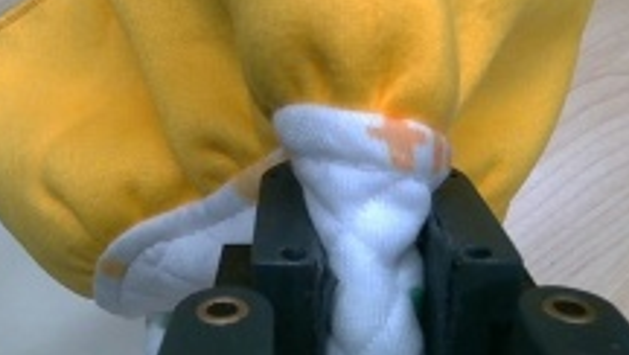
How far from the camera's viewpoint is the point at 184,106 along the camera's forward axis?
0.325ft

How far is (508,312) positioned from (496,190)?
38 mm

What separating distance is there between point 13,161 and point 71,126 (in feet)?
0.043

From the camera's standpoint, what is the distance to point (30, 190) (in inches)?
4.63

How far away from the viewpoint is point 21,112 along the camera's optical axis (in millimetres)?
121

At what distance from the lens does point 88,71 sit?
0.400ft

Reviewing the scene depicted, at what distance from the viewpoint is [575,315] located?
0.240 ft

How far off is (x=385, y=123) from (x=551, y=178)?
0.917 ft

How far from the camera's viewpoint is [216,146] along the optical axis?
10.4cm

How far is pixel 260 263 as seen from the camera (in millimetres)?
76

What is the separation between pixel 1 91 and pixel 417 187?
88 millimetres

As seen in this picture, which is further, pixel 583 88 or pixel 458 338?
pixel 583 88

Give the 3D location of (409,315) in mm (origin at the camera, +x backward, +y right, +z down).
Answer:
(-86, 13, 19)

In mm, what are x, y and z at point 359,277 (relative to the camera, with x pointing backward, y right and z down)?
(-83, 6, 13)

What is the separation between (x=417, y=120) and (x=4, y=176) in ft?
0.267

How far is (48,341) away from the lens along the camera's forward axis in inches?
11.24

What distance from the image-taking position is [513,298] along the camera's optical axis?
77mm

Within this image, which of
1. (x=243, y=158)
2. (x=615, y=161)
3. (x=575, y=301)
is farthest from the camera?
(x=615, y=161)

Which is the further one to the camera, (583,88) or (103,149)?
(583,88)

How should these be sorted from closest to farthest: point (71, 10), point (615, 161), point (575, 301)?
point (575, 301) → point (71, 10) → point (615, 161)

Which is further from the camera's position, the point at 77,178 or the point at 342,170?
the point at 77,178

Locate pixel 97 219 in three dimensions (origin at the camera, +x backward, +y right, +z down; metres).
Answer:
(-0.117, -0.040, 0.008)

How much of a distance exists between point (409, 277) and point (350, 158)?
0.019m
